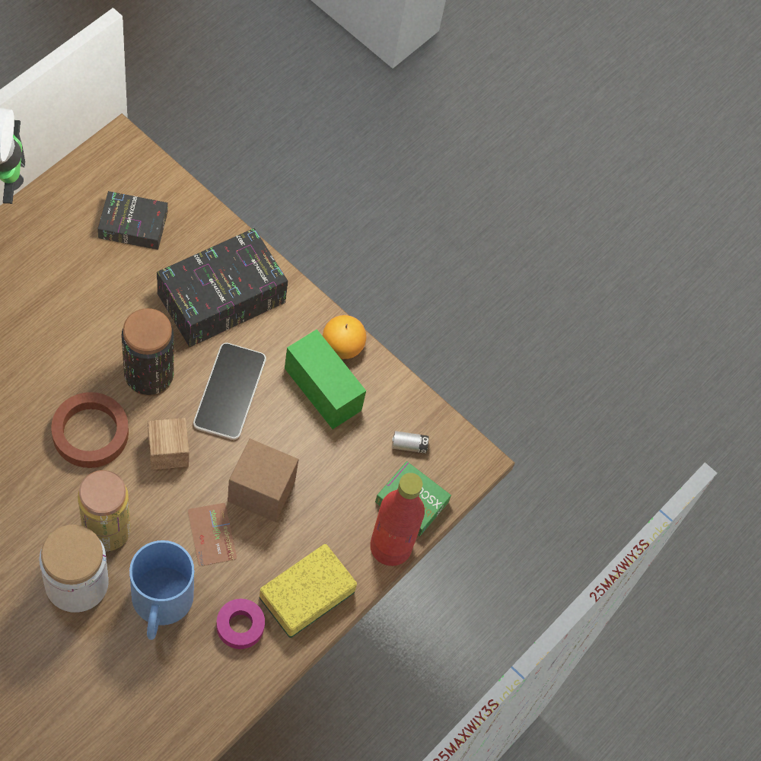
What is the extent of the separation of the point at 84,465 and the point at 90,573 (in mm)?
232

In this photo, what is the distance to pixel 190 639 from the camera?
90.39 inches

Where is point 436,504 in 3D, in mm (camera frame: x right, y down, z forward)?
(79, 176, 2390)

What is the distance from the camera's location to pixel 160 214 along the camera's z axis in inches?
100.33

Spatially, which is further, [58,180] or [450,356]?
[450,356]

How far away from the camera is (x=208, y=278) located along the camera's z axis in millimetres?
2464

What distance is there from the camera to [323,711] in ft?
10.134

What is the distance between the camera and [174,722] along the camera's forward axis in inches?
88.36

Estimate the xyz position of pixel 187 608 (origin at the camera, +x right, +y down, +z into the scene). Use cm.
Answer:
(-26.2, 31.0, 229.5)

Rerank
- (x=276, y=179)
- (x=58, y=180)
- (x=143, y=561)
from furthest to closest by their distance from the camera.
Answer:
(x=276, y=179) → (x=58, y=180) → (x=143, y=561)

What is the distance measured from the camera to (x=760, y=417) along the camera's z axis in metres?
3.452

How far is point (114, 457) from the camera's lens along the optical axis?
7.850ft

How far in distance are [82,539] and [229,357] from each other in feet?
1.307

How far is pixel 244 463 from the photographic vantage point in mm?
2329

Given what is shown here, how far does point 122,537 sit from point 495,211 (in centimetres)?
153.0

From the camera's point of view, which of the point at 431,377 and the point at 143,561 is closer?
the point at 143,561

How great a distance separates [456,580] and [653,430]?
20.78 inches
